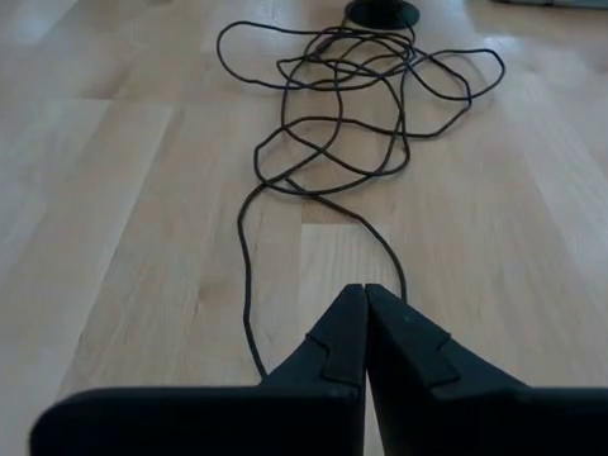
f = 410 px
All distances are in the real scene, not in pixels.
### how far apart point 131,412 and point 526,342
Around 16.9 centimetres, point to point.

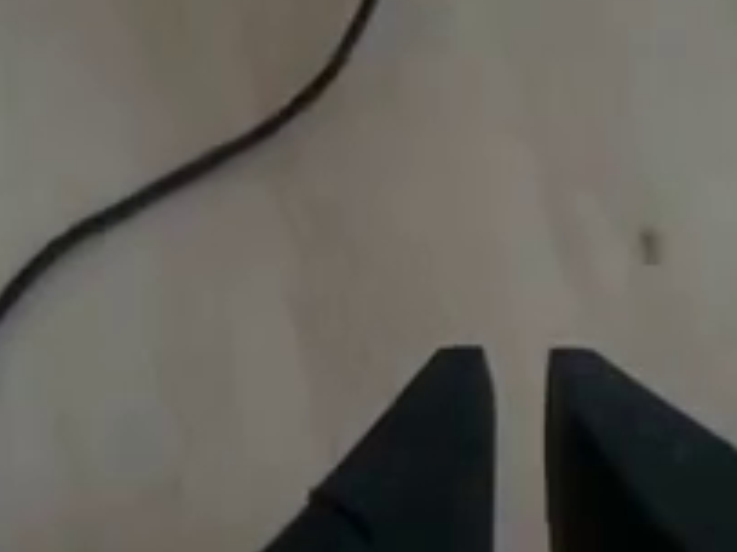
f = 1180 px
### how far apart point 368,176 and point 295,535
Around 11.8 centimetres, point to point.

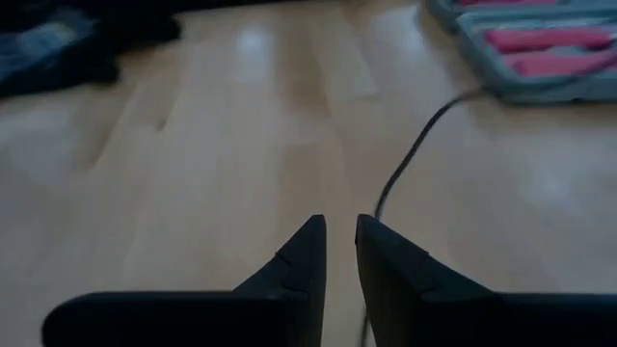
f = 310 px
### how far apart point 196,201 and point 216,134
Around 6.4 centimetres, point to point.

